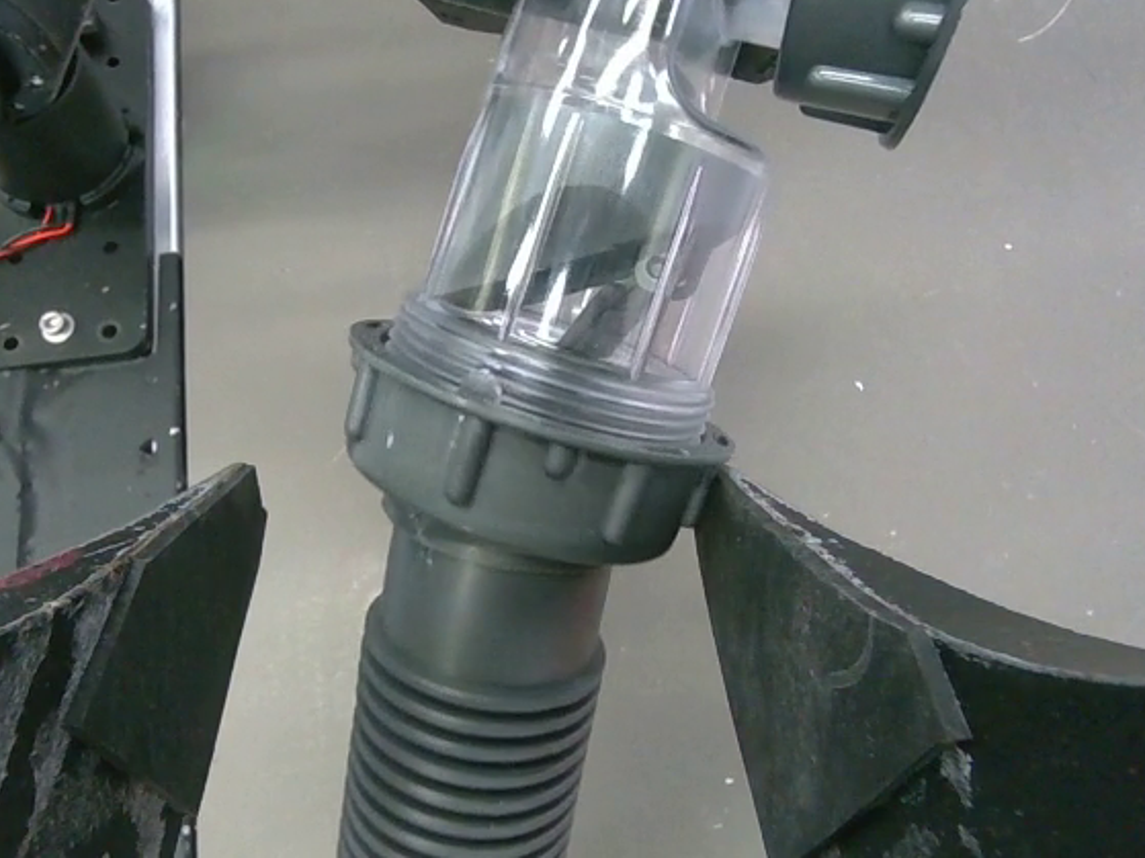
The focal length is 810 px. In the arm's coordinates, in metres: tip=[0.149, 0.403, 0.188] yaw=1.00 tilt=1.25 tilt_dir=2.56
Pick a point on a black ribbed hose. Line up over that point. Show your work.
Black ribbed hose: pixel (470, 736)
Spot straight below the gripper: (479, 482)
Offset right in the picture: about -0.001 m
Offset up in the picture: about -0.043 m
Picture right, in the arm's axes = (cos(yaw), sin(yaw)) = (cos(1.00), sin(1.00)) = (0.540, 0.841)
Picture up, in the arm's axes = (-sin(yaw), cos(yaw)) = (-0.841, 0.540)
Move = offset right * picture right + offset up * picture up = -0.001 * (0.540, 0.841) + (-0.043) * (-0.841, 0.540) = (0.036, -0.024) m
New position = tip + move = (0.149, 0.403) + (0.036, -0.024) = (0.185, 0.379) m
Distance to move = sqrt(0.036^2 + (-0.024)^2) = 0.043 m
Lined up before moving (within 0.02 m)? 0.043 >= 0.02, so no
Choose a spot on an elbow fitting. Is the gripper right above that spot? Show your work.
Elbow fitting: pixel (603, 224)
Spot straight below the gripper: (479, 482)
Offset right in the picture: about 0.016 m
Offset up in the picture: about 0.025 m
Picture right, in the arm's axes = (cos(yaw), sin(yaw)) = (cos(1.00), sin(1.00)) = (0.540, 0.841)
Picture up, in the arm's axes = (-sin(yaw), cos(yaw)) = (-0.841, 0.540)
Move = offset right * picture right + offset up * picture up = 0.016 * (0.540, 0.841) + 0.025 * (-0.841, 0.540) = (-0.012, 0.027) m
New position = tip + move = (0.149, 0.403) + (-0.012, 0.027) = (0.137, 0.430) m
Distance to move = sqrt((-0.012)^2 + 0.027^2) = 0.030 m
Lined up (within 0.02 m)? 0.030 >= 0.02, so no
